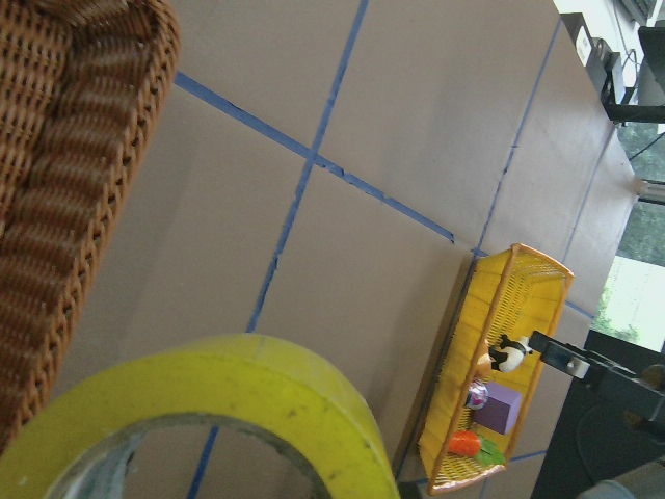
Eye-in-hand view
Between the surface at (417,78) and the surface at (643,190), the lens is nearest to the surface at (417,78).
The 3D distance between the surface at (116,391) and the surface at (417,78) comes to 51.9 centimetres.
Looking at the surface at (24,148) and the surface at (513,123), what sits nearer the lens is the surface at (24,148).
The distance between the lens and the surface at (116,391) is 11.7 centimetres.
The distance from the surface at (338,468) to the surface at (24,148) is 28.6 centimetres.
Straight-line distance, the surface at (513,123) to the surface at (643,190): 81.3 centimetres.
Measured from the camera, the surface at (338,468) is 11.7 centimetres away.
